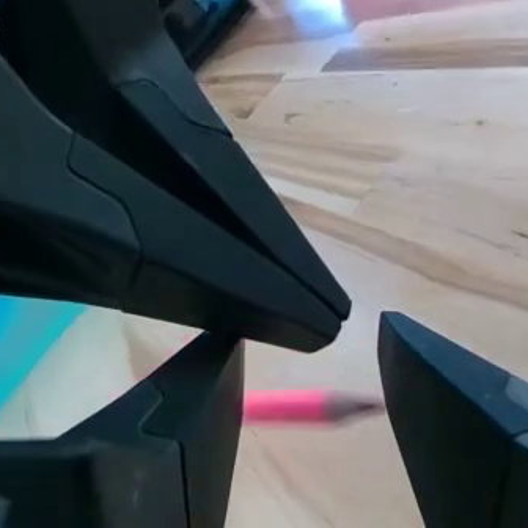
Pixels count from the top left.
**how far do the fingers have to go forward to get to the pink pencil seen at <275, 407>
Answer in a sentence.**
Along the tool axis, the pink pencil seen at <275, 407> sits beyond the tool tip by 0.054 metres.

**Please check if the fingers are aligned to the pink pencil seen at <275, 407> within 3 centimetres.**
No.

